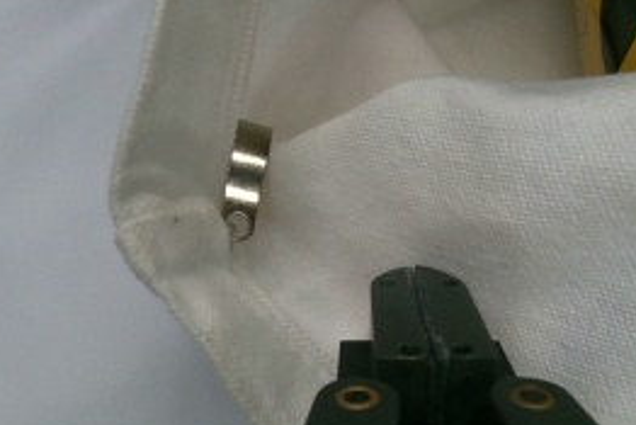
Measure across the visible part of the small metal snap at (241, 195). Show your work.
Physical span ≈ 2.5 cm
Edge pixels: (233, 239), (256, 124)
Span in pixels = √((256 − 233)² + (239 − 124)²) = 117 px
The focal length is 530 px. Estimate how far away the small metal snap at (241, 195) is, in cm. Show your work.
Depth = focal length × physical span / span in pixels = 530 × 2.5 / 117 = 11.3 cm
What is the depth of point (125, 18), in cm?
16.7
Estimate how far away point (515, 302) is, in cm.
10.0
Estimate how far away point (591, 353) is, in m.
0.096
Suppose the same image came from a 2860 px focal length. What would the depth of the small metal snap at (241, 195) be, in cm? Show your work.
Depth = focal length × physical span / span in pixels = 2860 × 2.5 / 117 = 61.1 cm
